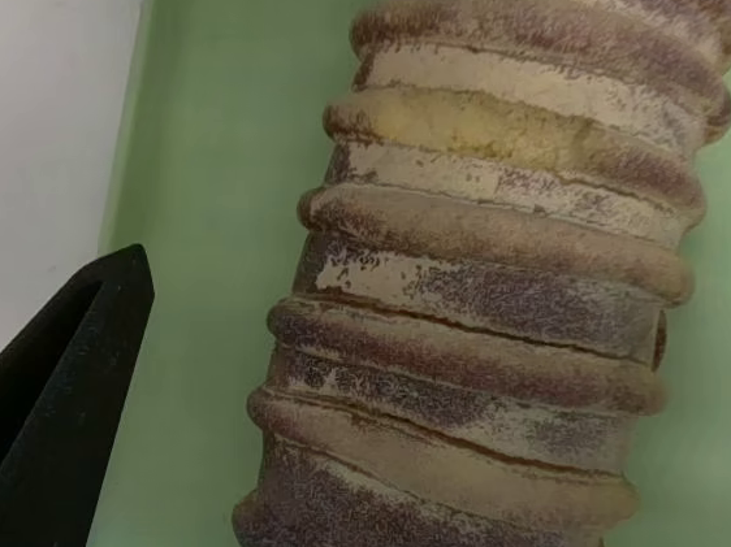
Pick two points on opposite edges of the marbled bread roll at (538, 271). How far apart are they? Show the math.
True span ≈ 6.5 cm
Endpoints: (300, 210), (672, 306)
Apparent span = sqrt((672 - 300)^2 + (306 - 210)^2) = 384 px
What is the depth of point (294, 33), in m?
0.180
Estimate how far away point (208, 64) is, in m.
0.183
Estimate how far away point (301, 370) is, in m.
0.141
